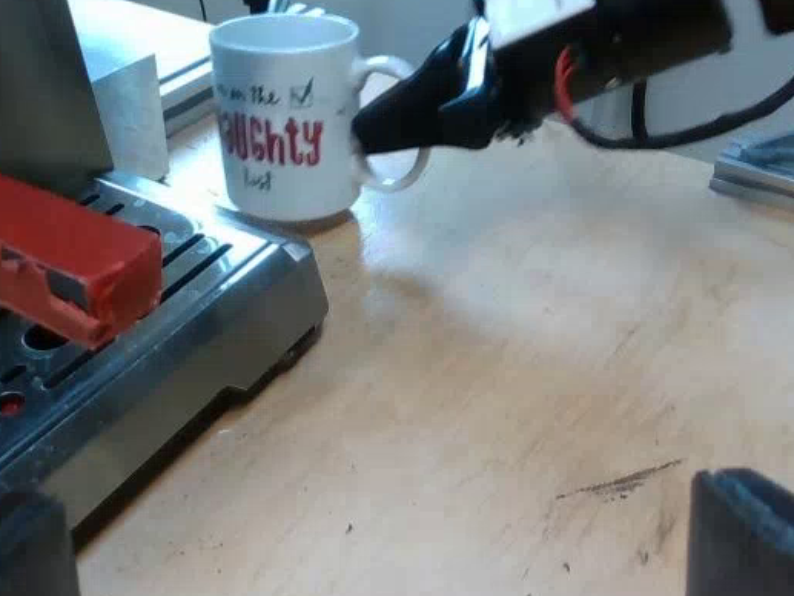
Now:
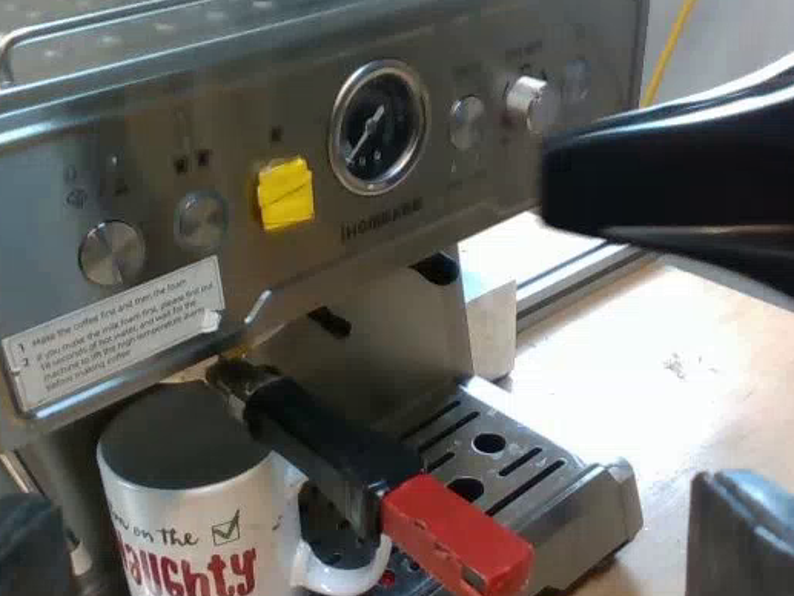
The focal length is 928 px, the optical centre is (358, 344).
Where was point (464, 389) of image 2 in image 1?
[103, 181]
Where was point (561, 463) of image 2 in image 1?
[228, 246]
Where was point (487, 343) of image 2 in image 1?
[130, 135]
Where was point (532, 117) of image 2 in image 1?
out of view
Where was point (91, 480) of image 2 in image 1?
out of view
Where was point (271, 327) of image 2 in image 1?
out of view
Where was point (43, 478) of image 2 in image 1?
out of view
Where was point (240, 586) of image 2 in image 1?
out of view
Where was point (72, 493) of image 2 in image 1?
out of view
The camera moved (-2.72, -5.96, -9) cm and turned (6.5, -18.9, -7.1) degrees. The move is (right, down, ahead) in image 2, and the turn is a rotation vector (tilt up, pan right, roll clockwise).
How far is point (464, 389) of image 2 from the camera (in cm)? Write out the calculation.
In image 1: (103, 181)
Lens distortion: small
Corrected for the turn = (103, 181) rotated by (-6.5, 18.9, 7.1) degrees = (431, 282)
Shift in y = 282 - 389 = -107 px
Pixels from centre = 282 - 344 = -62 px
Depth = (focal length * move down - pixels from centre * move ahead) / shift = (928 * (-5.96) - (-62) * (-9)) / (-107) = (-5530.88 - 558) / (-107) = -6088.88 / (-107) = 56.9 cm
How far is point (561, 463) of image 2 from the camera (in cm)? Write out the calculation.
In image 1: (228, 246)
Lens distortion: small
Corrected for the turn = (228, 246) rotated by (-6.5, 18.9, 7.1) degrees = (543, 356)
Shift in y = 356 - 463 = -107 px
Pixels from centre = 356 - 344 = 12 px
Depth = (focal length * move down - pixels from centre * move ahead) / shift = (928 * (-5.96) - 12 * (-9)) / (-107) = (-5530.88 - (-108)) / (-107) = -5422.88 / (-107) = 50.7 cm
